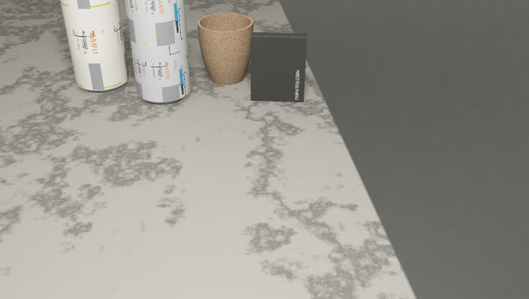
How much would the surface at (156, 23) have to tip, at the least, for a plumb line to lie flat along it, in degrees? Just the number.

0

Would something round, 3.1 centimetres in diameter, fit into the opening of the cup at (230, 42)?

yes

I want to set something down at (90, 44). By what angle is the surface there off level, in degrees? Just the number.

90

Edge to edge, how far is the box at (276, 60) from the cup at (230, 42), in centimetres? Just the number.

2.3

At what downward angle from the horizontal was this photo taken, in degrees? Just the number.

33

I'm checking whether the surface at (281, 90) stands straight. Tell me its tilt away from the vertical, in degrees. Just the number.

0

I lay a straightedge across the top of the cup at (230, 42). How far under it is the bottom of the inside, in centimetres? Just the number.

5.9

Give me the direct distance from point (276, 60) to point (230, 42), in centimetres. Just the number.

5.3

